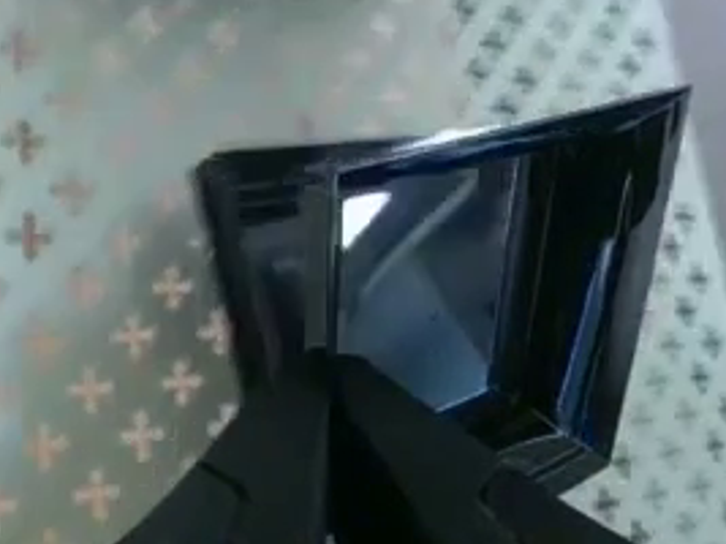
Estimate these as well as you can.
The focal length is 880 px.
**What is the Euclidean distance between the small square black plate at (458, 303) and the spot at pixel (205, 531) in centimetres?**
7.7cm

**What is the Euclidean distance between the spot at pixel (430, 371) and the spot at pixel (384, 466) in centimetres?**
5.8cm

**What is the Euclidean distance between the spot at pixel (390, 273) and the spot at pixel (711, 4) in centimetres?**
248.0cm

